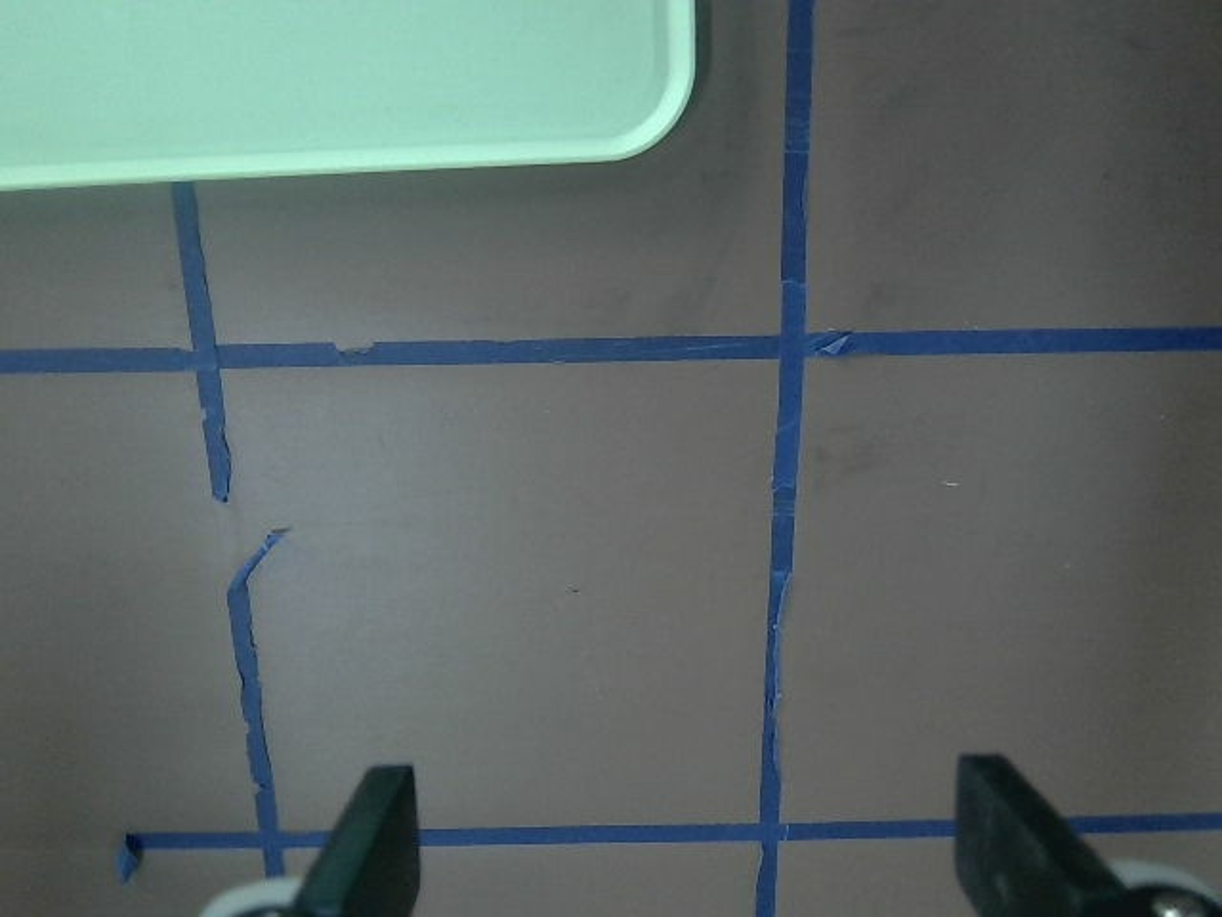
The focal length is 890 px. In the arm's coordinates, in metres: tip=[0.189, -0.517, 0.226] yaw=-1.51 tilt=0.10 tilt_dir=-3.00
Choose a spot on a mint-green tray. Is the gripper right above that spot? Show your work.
Mint-green tray: pixel (121, 90)
Where the gripper would land: (641, 483)
Offset right in the picture ≈ -0.197 m
Offset up in the picture ≈ 0.164 m
Picture right, in the arm's axes = (cos(yaw), sin(yaw)) = (cos(-1.51), sin(-1.51)) = (0.061, -0.998)
Picture up, in the arm's axes = (-sin(yaw), cos(yaw)) = (0.998, 0.061)
Move = offset right × picture right + offset up × picture up = -0.197 × (0.061, -0.998) + 0.164 × (0.998, 0.061) = (0.152, 0.207) m
Target = tip + move = (0.189, -0.517) + (0.152, 0.207) = (0.341, -0.310) m
Distance to move = √(0.152² + 0.207²) = 0.257 m
Lined up (within 0.02 m)? 0.257 ≥ 0.02, so no
